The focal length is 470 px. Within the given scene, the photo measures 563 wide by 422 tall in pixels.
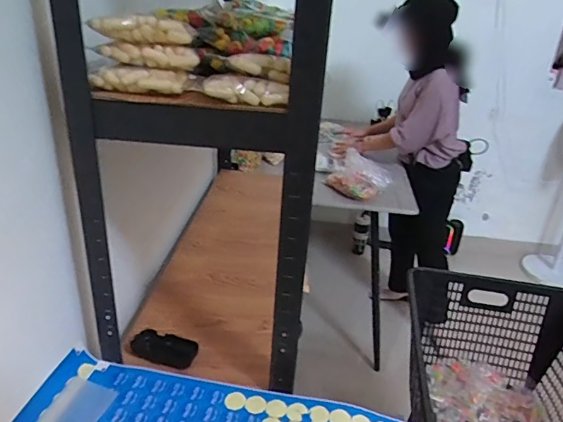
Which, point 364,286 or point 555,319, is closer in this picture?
point 555,319

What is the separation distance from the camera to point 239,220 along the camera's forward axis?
1.199 meters

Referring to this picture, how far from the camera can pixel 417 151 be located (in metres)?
1.797

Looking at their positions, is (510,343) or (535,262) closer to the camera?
(510,343)

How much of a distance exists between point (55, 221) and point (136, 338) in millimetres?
244

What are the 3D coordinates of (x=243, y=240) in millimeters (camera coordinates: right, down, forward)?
(-90, 71, 1102)

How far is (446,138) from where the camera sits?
1774 millimetres

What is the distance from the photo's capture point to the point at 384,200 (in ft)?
5.067

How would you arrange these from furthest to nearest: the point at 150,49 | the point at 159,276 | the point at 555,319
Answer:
1. the point at 555,319
2. the point at 159,276
3. the point at 150,49

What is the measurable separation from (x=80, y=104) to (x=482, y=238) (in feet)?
8.253

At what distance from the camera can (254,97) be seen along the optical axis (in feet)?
1.707

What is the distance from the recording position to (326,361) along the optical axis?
1884 mm

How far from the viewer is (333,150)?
1.871m

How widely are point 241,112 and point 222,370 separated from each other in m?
0.433

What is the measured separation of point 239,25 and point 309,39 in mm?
187

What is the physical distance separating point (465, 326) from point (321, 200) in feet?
2.041

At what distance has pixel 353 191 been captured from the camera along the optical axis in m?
1.550

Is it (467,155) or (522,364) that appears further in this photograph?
(467,155)

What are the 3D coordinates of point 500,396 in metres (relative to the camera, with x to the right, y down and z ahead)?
(0.529, 0.449, 1.125)

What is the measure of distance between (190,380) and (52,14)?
510 millimetres

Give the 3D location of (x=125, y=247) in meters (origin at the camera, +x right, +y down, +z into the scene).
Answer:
(-0.287, 0.067, 0.857)

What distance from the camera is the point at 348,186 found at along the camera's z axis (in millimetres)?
1567

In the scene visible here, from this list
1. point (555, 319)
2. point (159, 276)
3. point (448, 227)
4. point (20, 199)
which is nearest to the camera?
point (20, 199)
